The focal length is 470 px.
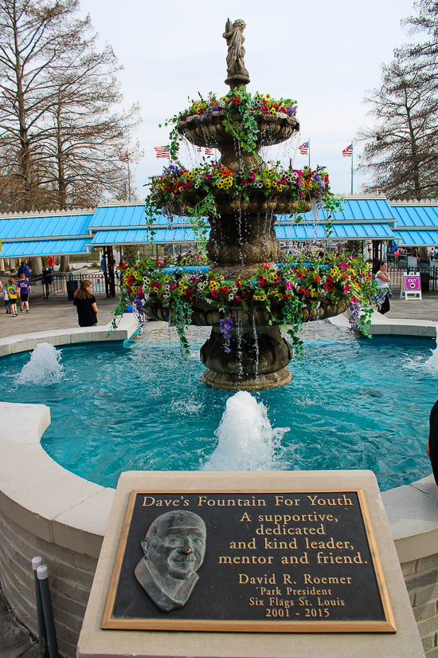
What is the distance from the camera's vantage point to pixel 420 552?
287 centimetres

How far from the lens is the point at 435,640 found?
9.96 feet

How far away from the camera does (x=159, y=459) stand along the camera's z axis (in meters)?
4.79

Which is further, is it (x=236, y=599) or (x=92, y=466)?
(x=92, y=466)

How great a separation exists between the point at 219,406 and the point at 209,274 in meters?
1.76

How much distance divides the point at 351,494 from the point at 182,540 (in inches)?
38.9

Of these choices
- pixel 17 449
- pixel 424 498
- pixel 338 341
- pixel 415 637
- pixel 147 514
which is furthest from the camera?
pixel 338 341

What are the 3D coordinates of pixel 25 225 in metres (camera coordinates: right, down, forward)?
(-8.57, -4.58, 20.86)

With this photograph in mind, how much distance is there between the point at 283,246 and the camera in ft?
67.5

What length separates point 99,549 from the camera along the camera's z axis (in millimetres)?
2930

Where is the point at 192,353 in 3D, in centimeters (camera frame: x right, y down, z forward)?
(-53, 49, 933)

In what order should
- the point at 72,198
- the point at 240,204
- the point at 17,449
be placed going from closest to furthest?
the point at 17,449 < the point at 240,204 < the point at 72,198

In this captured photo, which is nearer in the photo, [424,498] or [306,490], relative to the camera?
[306,490]

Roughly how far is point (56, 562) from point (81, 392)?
4.12 m

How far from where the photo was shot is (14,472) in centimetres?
388

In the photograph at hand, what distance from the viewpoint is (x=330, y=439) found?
515cm

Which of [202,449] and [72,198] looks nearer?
[202,449]

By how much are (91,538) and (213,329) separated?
13.9 ft

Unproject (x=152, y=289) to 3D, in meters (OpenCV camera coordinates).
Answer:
(-0.84, -0.49, 5.98)

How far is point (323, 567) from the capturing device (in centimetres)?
240

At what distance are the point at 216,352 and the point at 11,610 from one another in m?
3.99

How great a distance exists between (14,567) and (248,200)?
4486 millimetres

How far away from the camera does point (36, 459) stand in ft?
13.6
